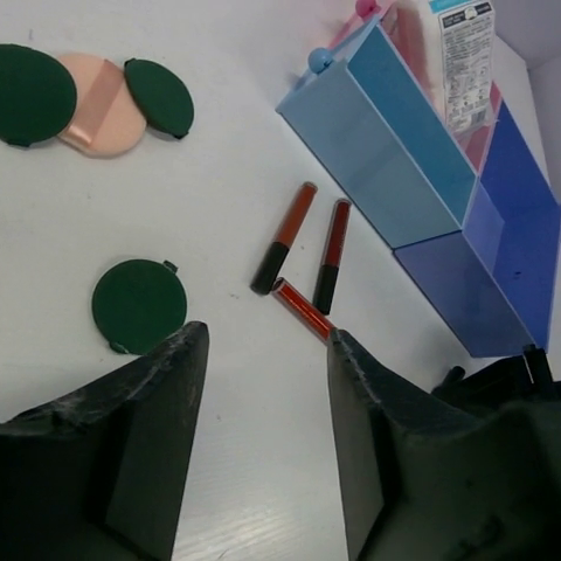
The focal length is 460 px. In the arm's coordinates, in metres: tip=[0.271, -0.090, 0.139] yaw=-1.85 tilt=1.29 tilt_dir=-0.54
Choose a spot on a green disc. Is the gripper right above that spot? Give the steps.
Green disc: pixel (19, 92)
Going straight down, the gripper lands at: (114, 370)
Error right in the picture ≈ -0.070 m
Error up in the picture ≈ 0.131 m
Picture right, in the arm's axes = (cos(yaw), sin(yaw)) = (cos(-1.85), sin(-1.85)) = (-0.276, -0.961)
Picture up, in the arm's axes = (-sin(yaw), cos(yaw)) = (0.961, -0.276)
Move = error right × picture right + error up × picture up = -0.070 × (-0.276, -0.961) + 0.131 × (0.961, -0.276) = (0.145, 0.031) m
Target = tip + move = (0.271, -0.090) + (0.145, 0.031) = (0.416, -0.059) m
Length of the move = √(0.145² + 0.031²) = 0.148 m
Lined up (within 0.02 m)? 0.148 ≥ 0.02, so no
